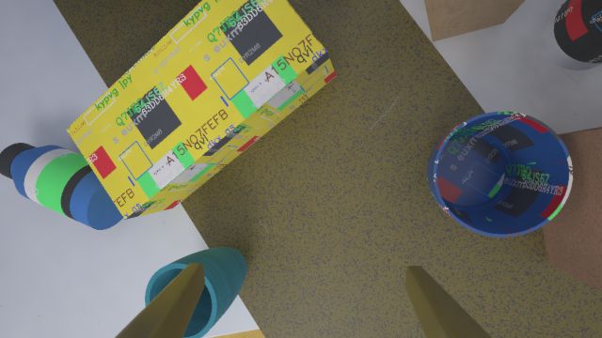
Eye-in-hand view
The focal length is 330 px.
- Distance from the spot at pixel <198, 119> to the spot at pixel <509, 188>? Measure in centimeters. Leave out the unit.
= 19.6
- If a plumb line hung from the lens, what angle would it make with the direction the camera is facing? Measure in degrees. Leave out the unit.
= 12
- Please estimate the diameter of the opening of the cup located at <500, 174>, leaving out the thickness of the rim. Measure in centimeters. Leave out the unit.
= 5.9
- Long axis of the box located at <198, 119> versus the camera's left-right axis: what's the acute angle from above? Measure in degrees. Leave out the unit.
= 37
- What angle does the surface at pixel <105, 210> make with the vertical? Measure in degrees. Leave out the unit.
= 0
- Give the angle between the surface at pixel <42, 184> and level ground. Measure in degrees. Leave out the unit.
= 1
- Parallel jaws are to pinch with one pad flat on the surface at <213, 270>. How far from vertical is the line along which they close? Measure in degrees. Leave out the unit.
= 89
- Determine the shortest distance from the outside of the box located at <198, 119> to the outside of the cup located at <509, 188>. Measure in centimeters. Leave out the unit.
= 7.9
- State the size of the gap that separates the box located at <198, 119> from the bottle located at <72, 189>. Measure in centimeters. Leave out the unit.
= 0.6
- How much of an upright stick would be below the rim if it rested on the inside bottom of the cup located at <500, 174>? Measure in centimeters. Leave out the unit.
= 5.7
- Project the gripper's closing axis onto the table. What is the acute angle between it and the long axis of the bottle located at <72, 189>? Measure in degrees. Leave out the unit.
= 19
